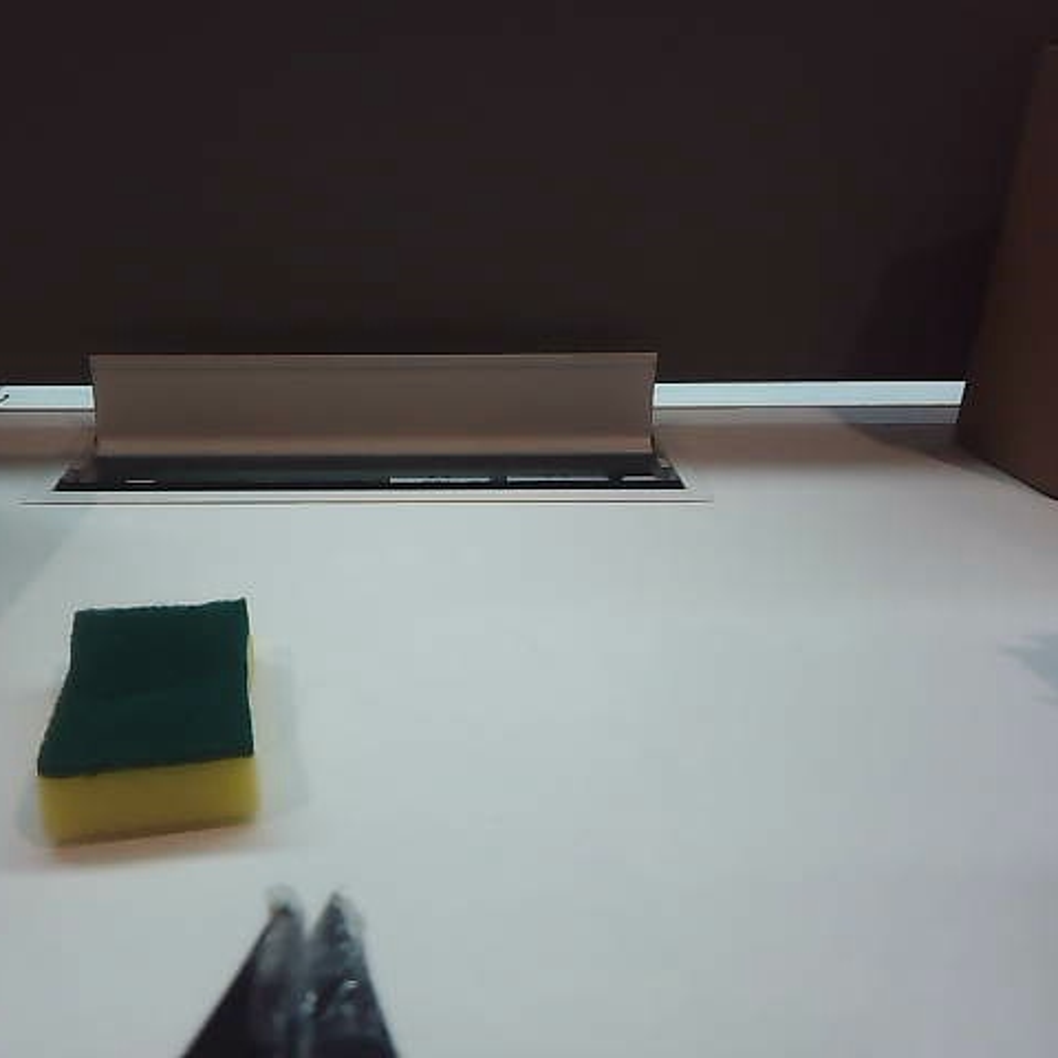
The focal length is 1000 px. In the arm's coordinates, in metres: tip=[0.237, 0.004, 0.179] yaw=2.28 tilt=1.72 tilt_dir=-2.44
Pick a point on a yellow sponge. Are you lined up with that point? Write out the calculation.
Yellow sponge: pixel (153, 717)
Where the gripper would land if lowered vertically: below the image
Error right in the image ≈ -0.084 m
Error up in the image ≈ 0.218 m
Image right, in the arm's axes = (cos(yaw), sin(yaw)) = (cos(2.28), sin(2.28)) = (-0.651, 0.759)
Image up, in the arm's axes = (-sin(yaw), cos(yaw)) = (-0.759, -0.651)
Move = error right · image right + error up · image up = -0.084 · (-0.651, 0.759) + 0.218 · (-0.759, -0.651) = (-0.111, -0.206) m
Goal = tip + move = (0.237, 0.004) + (-0.111, -0.206) = (0.126, -0.202) m
Length of the move = √((-0.111)² + (-0.206)²) = 0.234 m
Lined up (within 0.02 m)? 0.234 ≥ 0.02, so no
